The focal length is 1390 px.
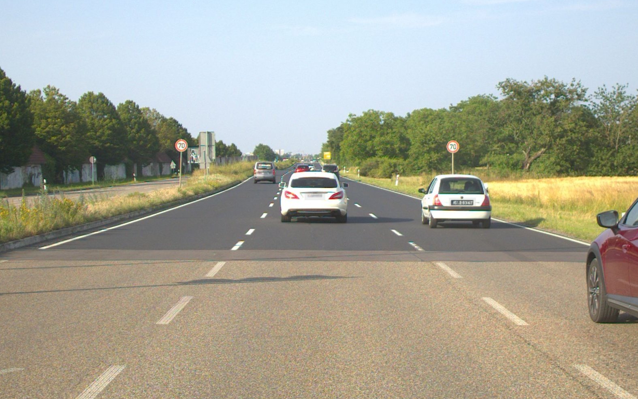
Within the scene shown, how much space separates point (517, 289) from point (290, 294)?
3.09 meters

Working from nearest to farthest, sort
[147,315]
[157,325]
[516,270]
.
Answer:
[157,325] < [147,315] < [516,270]

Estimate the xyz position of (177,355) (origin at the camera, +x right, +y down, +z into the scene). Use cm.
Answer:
(-118, 129, 1153)

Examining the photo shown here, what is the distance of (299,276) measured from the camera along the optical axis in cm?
1999

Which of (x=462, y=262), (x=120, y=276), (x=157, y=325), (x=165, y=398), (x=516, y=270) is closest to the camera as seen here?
(x=165, y=398)

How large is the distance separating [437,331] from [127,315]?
11.1 feet

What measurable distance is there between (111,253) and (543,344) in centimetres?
1328

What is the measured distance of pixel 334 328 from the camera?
45.1 ft

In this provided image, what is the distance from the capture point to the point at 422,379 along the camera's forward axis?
1036 cm

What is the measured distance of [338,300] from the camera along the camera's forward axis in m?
16.6

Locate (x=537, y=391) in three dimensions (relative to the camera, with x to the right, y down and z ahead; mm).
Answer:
(1538, 1343, 9763)

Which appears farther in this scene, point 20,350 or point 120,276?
point 120,276

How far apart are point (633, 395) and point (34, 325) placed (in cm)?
636

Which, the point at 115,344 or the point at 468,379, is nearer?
the point at 468,379

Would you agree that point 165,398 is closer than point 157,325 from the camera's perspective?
Yes

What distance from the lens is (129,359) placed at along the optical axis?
11.4m

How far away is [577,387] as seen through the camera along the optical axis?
396 inches

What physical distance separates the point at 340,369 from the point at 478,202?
24.7 m

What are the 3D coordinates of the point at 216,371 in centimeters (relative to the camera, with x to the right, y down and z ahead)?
(-79, 132, 1074)

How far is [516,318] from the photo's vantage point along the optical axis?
584 inches

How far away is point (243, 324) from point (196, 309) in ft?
4.94

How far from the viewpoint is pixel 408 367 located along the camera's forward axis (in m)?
10.9

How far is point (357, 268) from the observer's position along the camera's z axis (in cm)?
2167
